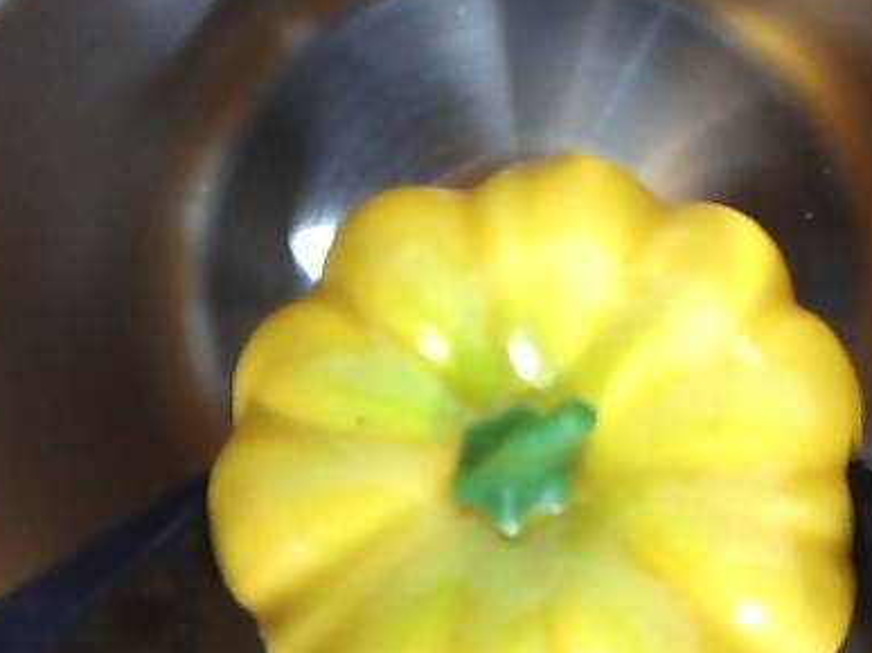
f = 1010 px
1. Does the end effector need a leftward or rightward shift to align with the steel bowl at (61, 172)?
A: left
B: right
A
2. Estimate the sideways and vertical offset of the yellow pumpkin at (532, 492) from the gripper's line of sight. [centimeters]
left 0.0 cm, up 1.5 cm
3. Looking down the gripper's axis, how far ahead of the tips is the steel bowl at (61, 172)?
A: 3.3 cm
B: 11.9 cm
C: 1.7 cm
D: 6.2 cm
A
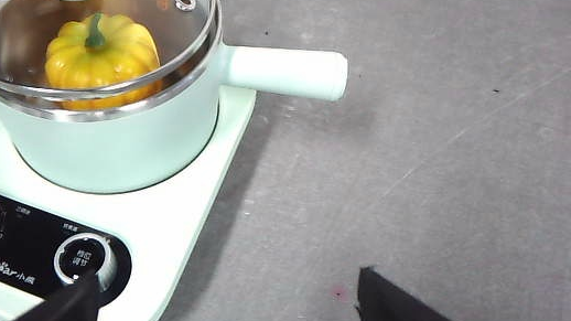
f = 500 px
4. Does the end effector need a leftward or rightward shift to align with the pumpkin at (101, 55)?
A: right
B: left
B
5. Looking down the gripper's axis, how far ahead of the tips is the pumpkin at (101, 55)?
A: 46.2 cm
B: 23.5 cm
B
